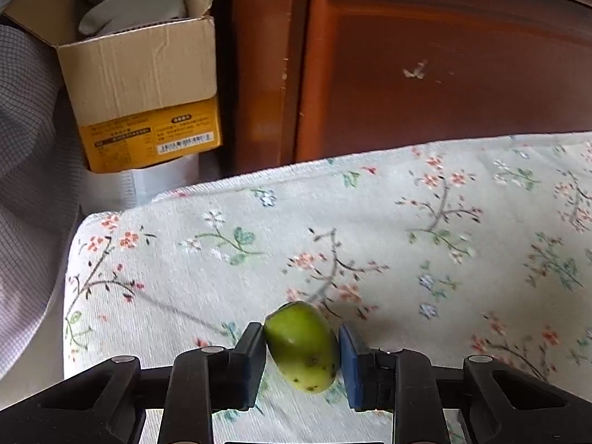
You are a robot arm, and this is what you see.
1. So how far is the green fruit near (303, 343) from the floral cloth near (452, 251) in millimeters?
Measured point to point, the green fruit near (303, 343) and the floral cloth near (452, 251) are 117 mm apart.
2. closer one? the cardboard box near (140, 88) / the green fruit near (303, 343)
Between the cardboard box near (140, 88) and the green fruit near (303, 343), the one that comes first in depth is the green fruit.
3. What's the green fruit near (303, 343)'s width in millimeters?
The true width of the green fruit near (303, 343) is 24 mm.
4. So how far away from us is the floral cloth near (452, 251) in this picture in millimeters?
The floral cloth near (452, 251) appears at a camera distance of 219 mm.
